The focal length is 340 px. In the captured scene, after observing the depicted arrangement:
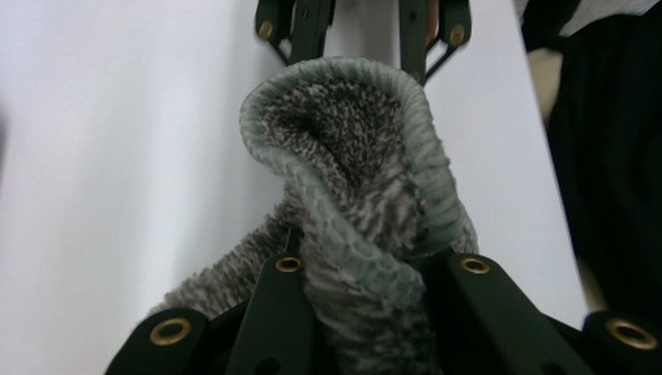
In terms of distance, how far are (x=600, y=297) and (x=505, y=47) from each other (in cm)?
20.4

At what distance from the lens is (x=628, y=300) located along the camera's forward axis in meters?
0.23

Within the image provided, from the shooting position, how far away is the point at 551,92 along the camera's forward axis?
304mm

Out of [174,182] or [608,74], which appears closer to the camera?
[174,182]

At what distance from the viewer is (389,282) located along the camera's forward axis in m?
0.07

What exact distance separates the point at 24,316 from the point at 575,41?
47.4 cm

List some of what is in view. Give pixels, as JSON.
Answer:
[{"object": "grey sock", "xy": [350, 194]}]

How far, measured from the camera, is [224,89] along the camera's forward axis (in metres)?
0.21

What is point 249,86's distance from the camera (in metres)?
0.21

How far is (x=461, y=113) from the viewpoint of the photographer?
0.20 m

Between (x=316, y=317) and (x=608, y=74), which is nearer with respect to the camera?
(x=316, y=317)

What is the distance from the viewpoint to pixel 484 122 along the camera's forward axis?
19.7 centimetres

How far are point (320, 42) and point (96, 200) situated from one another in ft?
0.52

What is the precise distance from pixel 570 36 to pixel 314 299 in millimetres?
407

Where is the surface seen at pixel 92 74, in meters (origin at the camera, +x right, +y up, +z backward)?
(-0.156, 0.074, -0.219)

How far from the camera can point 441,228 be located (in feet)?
0.25

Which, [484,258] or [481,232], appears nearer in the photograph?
[484,258]

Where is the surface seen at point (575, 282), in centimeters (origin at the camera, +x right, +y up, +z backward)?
(12.4, -4.8, -17.0)
